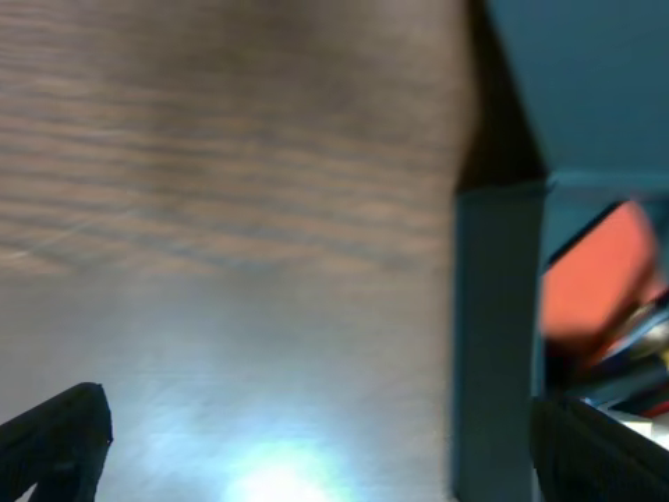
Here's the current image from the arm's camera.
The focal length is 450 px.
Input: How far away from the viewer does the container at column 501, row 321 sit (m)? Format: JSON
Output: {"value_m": 0.215}
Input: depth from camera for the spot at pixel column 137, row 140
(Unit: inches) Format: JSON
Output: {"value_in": 8.7}
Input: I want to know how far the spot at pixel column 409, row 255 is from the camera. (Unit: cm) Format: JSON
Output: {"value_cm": 25.7}
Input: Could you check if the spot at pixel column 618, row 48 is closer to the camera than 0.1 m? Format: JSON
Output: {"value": false}
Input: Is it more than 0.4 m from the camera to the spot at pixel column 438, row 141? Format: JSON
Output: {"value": false}
